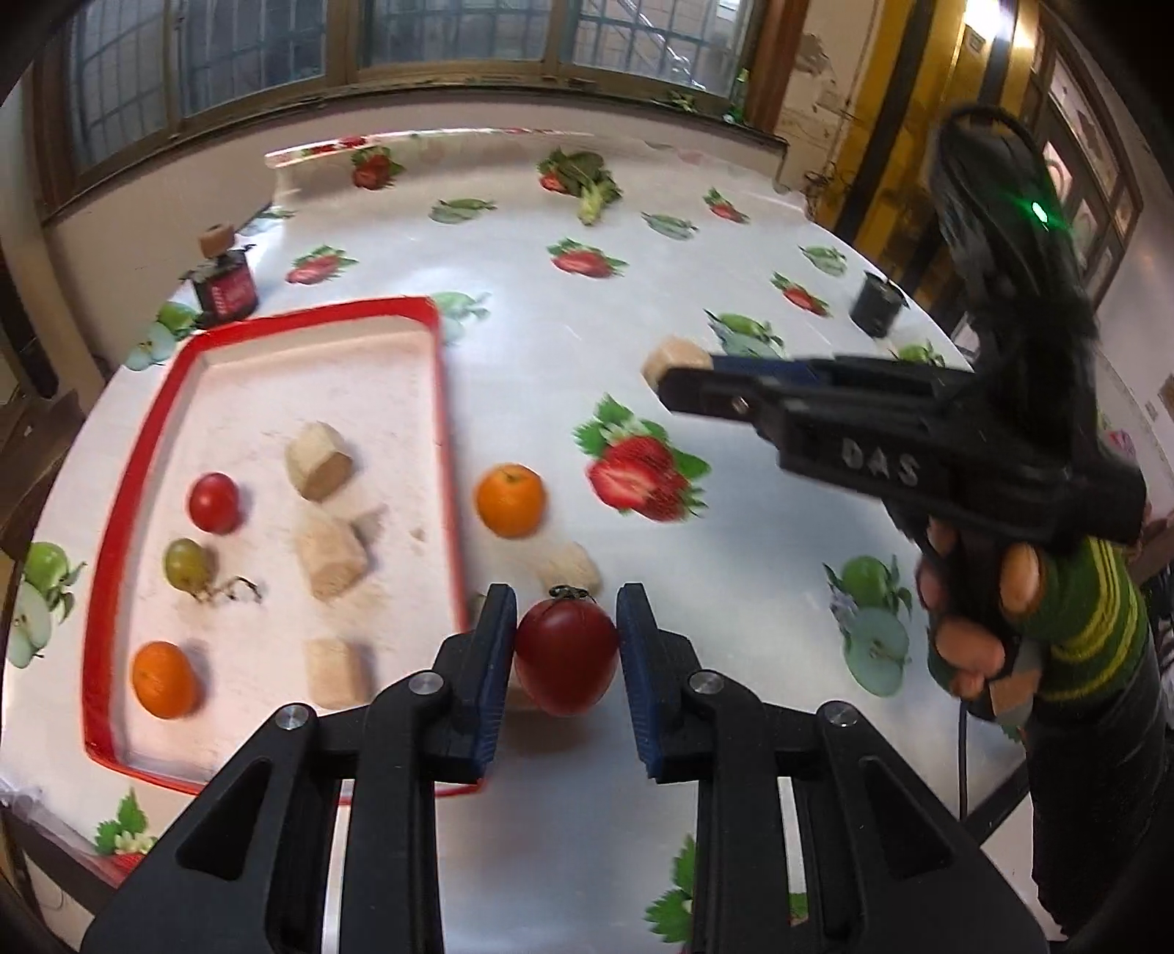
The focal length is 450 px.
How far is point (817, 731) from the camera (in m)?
0.06
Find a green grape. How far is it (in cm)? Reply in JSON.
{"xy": [185, 561], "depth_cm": 16.2}
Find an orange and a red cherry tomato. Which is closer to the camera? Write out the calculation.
Orange: pixel (511, 494), depth ≈ 20.7 cm
Red cherry tomato: pixel (564, 643), depth ≈ 11.3 cm
Comparison: 11.3 < 20.7
Answer: red cherry tomato
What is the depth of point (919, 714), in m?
0.18
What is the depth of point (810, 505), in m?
0.26
